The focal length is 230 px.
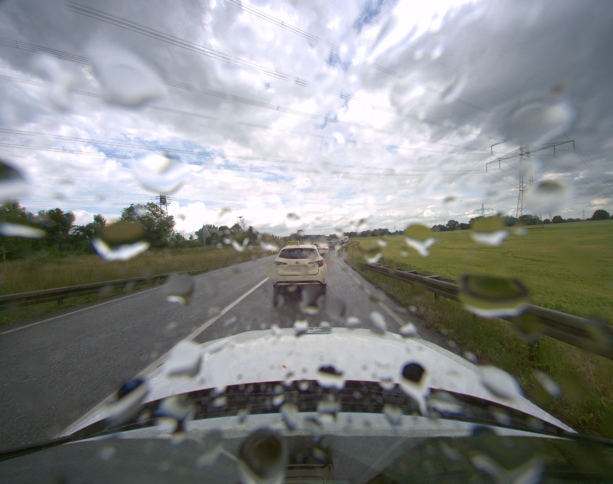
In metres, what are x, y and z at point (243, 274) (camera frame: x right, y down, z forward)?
(-3.29, 1.64, 11.30)

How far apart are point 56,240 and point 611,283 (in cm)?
6160

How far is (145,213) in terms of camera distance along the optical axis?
5490 centimetres

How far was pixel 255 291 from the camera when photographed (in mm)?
7318

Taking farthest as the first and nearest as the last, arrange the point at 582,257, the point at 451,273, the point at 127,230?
the point at 127,230 > the point at 582,257 > the point at 451,273

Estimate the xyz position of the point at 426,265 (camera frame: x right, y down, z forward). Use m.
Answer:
(8.43, 1.75, 16.69)

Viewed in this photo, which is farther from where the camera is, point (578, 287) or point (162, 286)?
point (578, 287)

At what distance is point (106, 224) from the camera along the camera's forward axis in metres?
47.3

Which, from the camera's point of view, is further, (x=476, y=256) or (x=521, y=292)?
(x=476, y=256)

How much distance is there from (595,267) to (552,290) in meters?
8.91

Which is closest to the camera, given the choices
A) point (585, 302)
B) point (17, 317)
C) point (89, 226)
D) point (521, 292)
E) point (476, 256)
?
point (17, 317)

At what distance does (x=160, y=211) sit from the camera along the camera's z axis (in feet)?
194

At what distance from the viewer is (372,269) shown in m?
10.4

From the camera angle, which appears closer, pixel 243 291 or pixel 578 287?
pixel 243 291

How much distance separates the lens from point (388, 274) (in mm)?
7936

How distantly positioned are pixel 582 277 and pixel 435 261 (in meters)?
8.82

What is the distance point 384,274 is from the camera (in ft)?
29.9

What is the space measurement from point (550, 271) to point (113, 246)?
206 ft

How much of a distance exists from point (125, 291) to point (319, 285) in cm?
640

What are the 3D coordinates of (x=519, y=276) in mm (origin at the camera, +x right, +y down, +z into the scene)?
(10605, 1782, 11631)

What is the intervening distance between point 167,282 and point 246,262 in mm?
8617

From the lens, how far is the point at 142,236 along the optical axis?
57179 millimetres

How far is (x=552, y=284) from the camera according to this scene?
960 cm
